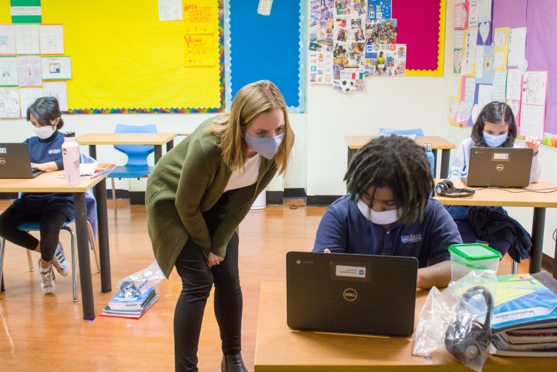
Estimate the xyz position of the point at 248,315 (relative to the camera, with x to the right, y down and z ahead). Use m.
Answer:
(-0.16, 0.67, 2.71)

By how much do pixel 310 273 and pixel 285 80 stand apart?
3913 mm

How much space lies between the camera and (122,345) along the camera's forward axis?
243cm

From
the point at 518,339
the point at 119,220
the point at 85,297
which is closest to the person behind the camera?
the point at 518,339

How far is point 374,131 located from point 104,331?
317cm

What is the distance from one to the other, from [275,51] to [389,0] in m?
1.11

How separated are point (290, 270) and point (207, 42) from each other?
4.00 meters

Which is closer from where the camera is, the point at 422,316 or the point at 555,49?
the point at 422,316

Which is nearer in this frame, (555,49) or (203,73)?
(555,49)

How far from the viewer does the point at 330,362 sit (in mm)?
1127

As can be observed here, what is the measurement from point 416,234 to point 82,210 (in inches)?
67.9

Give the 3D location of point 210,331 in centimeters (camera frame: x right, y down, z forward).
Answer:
(-33, 71, 255)

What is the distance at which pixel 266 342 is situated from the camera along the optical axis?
1.21m

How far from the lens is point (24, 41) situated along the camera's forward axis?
189 inches

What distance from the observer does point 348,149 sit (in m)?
4.21

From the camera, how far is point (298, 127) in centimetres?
504

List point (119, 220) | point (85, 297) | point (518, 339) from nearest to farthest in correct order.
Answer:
point (518, 339), point (85, 297), point (119, 220)

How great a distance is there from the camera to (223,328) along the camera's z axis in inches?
80.6

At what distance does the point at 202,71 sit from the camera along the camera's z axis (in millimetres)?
4895

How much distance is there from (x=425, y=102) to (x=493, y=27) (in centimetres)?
107

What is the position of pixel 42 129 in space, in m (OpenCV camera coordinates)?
(-1.34, -0.32, 2.95)

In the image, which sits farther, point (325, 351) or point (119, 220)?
point (119, 220)

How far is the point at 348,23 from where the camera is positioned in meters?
4.67
